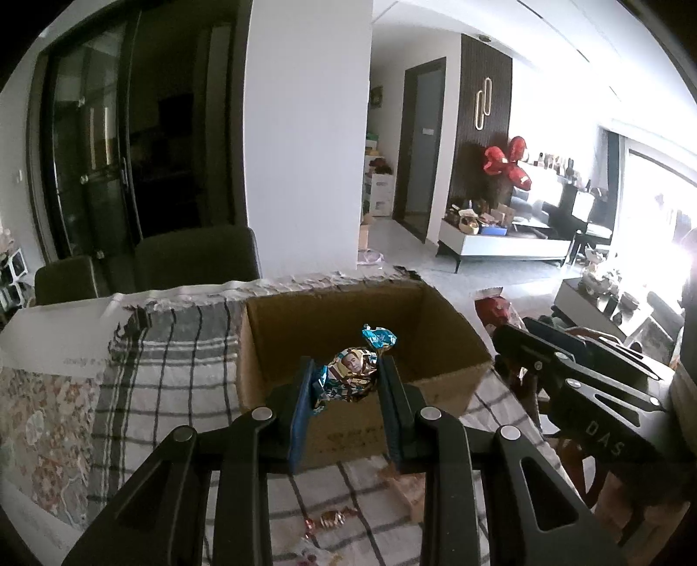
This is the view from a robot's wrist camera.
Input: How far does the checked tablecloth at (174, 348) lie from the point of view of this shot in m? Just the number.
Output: 0.410
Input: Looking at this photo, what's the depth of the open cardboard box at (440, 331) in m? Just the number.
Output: 0.319
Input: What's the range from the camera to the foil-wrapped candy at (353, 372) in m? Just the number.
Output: 0.115
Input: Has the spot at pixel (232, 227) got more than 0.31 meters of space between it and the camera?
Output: yes
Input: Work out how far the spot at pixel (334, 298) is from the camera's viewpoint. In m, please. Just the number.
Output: 0.312
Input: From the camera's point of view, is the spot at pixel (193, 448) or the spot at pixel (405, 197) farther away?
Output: spot at pixel (405, 197)
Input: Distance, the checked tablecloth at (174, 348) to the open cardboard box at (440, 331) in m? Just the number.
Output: 0.442
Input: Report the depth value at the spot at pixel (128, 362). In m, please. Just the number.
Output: 0.361
